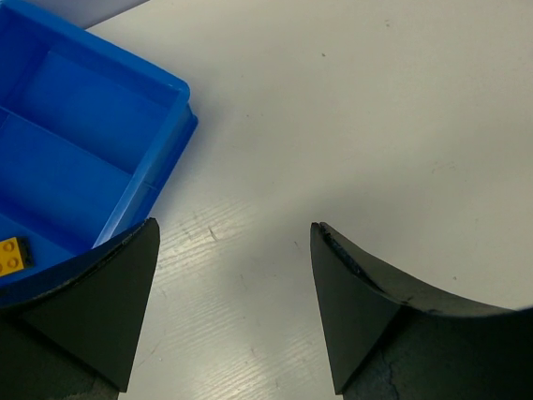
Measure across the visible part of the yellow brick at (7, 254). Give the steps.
Real span: about 3.3 cm
Endpoints: (3, 239), (13, 273)
Span in pixels = sqrt((13 - 3)^2 + (273 - 239)^2) = 35 px
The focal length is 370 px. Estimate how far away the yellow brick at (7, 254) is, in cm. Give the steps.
Depth = focal length * real span / span in pixels = 370 * 3.3 / 35 = 34.9 cm
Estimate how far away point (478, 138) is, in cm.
38.5
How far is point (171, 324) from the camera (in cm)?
36.1
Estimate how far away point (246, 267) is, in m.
0.37
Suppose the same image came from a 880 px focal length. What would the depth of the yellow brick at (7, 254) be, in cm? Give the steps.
Depth = focal length * real span / span in pixels = 880 * 3.3 / 35 = 83.0 cm
